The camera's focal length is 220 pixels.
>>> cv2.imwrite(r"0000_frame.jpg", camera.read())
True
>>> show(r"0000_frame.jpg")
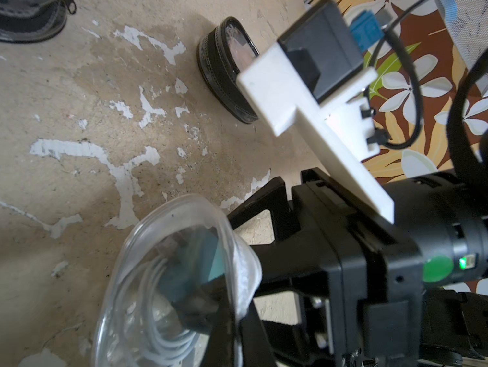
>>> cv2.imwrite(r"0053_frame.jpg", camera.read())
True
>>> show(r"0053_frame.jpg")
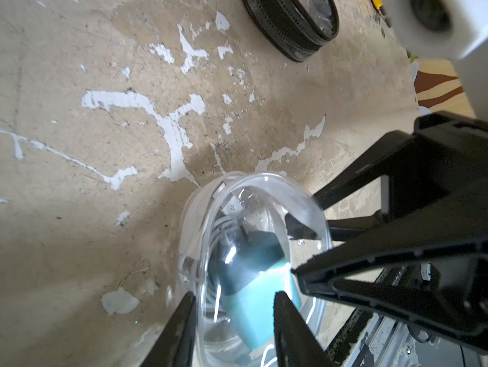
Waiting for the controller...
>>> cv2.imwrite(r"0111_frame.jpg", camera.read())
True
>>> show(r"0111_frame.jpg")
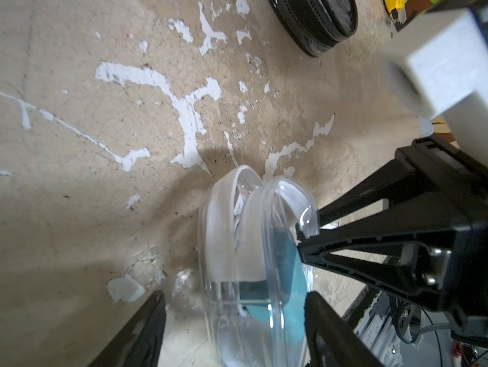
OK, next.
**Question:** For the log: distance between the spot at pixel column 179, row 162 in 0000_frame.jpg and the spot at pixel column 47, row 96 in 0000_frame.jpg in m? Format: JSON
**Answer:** {"value_m": 0.088}

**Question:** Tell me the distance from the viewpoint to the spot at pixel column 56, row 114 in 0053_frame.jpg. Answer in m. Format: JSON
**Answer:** {"value_m": 0.100}

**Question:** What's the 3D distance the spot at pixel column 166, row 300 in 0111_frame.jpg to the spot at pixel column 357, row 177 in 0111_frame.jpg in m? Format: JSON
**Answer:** {"value_m": 0.258}

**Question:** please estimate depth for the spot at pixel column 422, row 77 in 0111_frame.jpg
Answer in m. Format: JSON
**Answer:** {"value_m": 0.082}

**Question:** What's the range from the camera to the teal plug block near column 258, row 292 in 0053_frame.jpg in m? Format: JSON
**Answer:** {"value_m": 0.112}

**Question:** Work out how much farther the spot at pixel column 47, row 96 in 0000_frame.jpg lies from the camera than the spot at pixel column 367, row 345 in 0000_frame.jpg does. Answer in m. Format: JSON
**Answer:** {"value_m": 0.029}

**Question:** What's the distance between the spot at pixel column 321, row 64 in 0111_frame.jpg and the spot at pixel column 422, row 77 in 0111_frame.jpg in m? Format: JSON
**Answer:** {"value_m": 0.178}

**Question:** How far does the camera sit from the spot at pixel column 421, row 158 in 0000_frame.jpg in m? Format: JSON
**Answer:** {"value_m": 0.573}

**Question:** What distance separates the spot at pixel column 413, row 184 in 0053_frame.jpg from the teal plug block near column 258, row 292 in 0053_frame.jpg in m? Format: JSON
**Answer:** {"value_m": 0.102}

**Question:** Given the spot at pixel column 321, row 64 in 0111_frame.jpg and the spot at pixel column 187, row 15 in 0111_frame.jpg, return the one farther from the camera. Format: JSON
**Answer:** {"value": "spot at pixel column 321, row 64 in 0111_frame.jpg"}

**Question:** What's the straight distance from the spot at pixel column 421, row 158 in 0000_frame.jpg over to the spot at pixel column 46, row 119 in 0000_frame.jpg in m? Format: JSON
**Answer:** {"value_m": 0.725}

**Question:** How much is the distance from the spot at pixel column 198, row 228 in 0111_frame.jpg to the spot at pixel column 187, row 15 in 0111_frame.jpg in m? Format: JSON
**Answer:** {"value_m": 0.122}

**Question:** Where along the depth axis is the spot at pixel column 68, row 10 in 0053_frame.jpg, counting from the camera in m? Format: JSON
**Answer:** {"value_m": 0.108}

